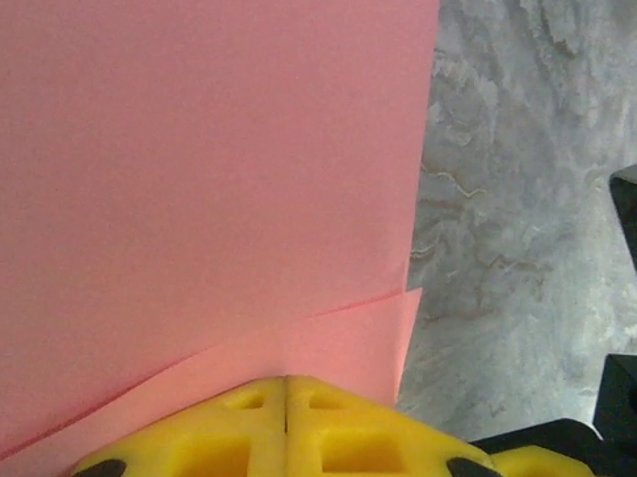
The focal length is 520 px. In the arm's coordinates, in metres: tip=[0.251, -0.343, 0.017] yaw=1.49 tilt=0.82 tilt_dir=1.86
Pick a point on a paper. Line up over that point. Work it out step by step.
Paper: pixel (137, 133)
Spot straight below the gripper: (272, 401)
Offset right in the picture ~ -0.025 m
Offset up in the picture ~ 0.049 m
Picture right, in the arm's axes = (cos(yaw), sin(yaw)) = (cos(1.49), sin(1.49)) = (0.081, 0.997)
Picture up, in the arm's axes = (-sin(yaw), cos(yaw)) = (-0.997, 0.081)
Move = offset right * picture right + offset up * picture up = -0.025 * (0.081, 0.997) + 0.049 * (-0.997, 0.081) = (-0.051, -0.021) m
New position = tip + move = (0.251, -0.343) + (-0.051, -0.021) = (0.200, -0.364) m
Length of the move = sqrt((-0.051)**2 + (-0.021)**2) = 0.055 m
Already lined up (within 0.02 m)? 0.055 >= 0.02, so no
